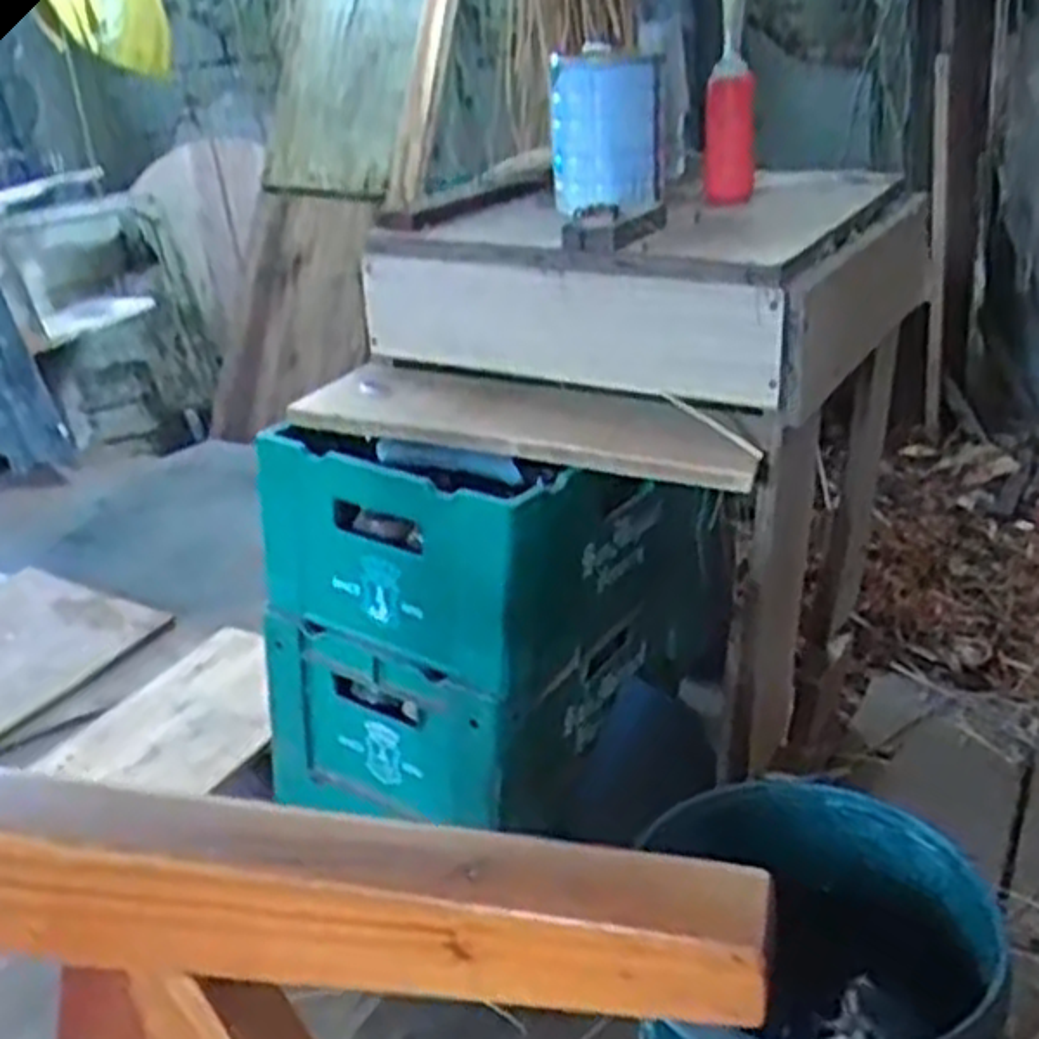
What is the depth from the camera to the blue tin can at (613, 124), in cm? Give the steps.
Opposite edges: (622, 52), (622, 214)
Real size parallel to the image plane ~ 18.1 cm
Size in pixels = 214 - 52 = 162 px
Focal length ~ 1100 px
Depth = focal length * real size / size in pixels = 1100 * 18.1 / 162 = 122.9 cm
